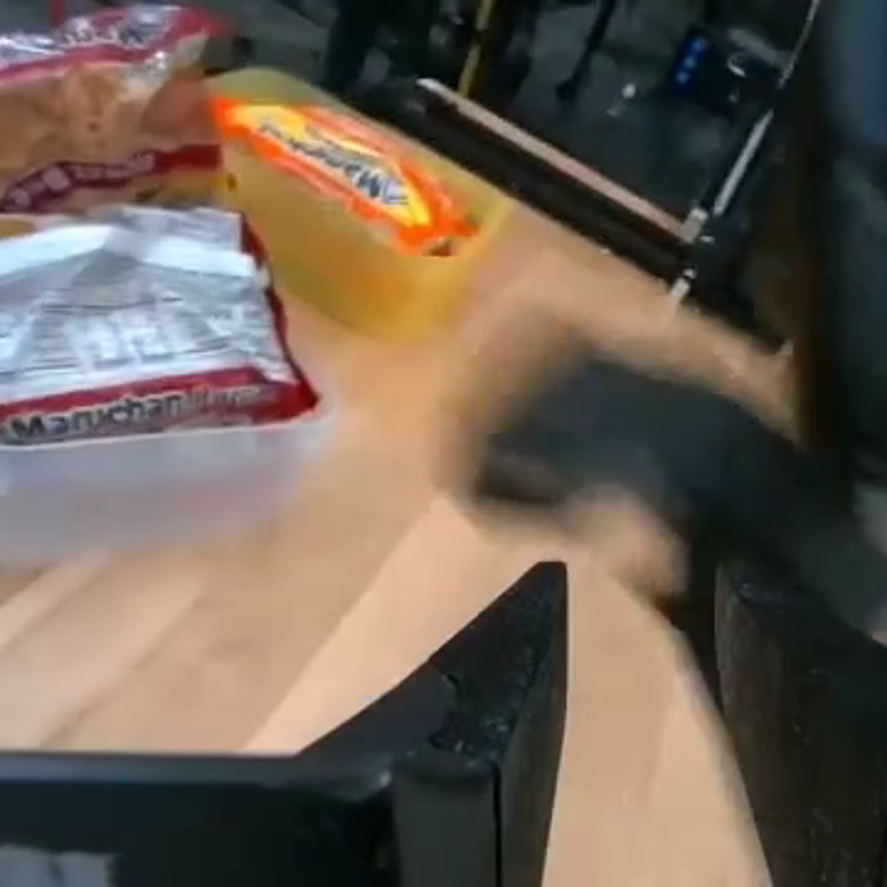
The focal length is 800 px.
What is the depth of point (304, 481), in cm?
36.0
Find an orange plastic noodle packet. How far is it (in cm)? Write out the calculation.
Position in the image: (306, 139)
Opposite edges: (246, 101), (464, 235)
Size in the image = √((464 − 246)² + (235 − 101)²) = 256 px
True size ≈ 13.8 cm
Depth = focal length × true size / size in the image = 800 × 13.8 / 256 = 43.1 cm
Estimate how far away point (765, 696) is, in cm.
8.4
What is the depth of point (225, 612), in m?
0.296
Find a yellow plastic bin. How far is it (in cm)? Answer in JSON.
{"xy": [390, 291], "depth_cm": 44.1}
